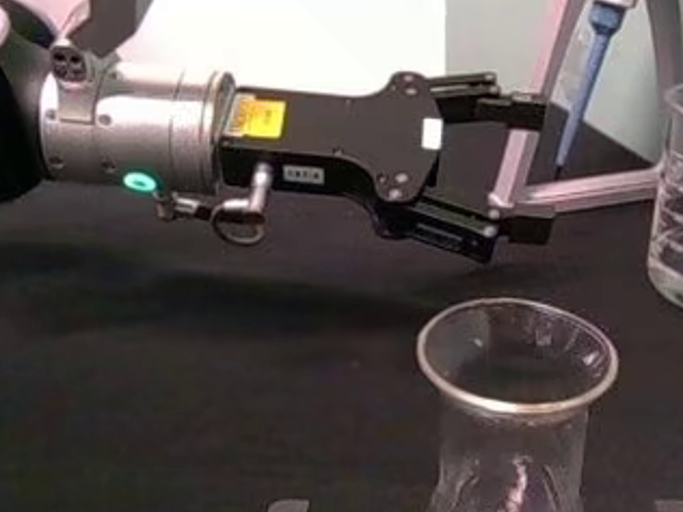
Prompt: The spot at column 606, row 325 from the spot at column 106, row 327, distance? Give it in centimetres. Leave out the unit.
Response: 27.8

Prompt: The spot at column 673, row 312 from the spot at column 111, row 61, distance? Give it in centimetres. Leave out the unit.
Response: 32.7

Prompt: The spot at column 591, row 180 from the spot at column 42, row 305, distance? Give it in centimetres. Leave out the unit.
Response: 38.5

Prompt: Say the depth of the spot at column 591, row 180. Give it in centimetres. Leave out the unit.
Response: 62.4

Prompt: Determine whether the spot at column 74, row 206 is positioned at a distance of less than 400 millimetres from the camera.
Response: no

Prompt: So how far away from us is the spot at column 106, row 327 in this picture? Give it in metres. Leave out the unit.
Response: 0.489

